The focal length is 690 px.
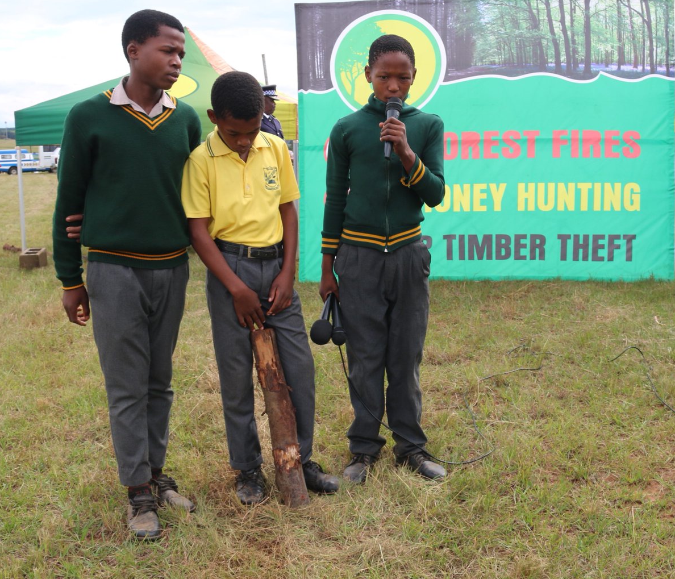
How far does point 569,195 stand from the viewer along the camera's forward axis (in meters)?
7.03

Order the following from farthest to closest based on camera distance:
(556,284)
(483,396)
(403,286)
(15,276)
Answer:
1. (15,276)
2. (556,284)
3. (483,396)
4. (403,286)

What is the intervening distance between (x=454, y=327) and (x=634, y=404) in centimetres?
186

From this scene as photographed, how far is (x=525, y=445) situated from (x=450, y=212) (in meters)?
3.97

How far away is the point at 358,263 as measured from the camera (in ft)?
10.2

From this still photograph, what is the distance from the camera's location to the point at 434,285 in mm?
7018

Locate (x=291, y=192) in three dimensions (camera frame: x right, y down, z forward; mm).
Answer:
(-201, -420, 3010)

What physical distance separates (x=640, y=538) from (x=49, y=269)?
7893 millimetres

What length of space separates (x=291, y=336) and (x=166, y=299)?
55cm

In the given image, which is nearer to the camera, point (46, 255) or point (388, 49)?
point (388, 49)

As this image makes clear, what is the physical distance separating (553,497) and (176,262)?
6.26ft

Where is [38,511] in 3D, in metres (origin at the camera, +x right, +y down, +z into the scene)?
(-1.33, 0.98, 3.08)

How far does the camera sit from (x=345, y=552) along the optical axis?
2.70 meters

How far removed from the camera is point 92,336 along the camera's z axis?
5.78 m

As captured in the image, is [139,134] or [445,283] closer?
[139,134]

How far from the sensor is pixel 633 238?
23.0 feet

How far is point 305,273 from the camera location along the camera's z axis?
7344 millimetres

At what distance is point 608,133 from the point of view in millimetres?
6953

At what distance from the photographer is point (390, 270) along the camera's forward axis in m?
3.08

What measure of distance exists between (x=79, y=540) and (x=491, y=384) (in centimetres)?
264

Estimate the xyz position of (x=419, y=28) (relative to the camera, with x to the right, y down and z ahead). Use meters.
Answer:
(0.83, -2.64, 7.01)

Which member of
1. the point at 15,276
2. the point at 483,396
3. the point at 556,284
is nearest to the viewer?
the point at 483,396

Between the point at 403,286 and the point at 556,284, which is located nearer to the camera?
the point at 403,286
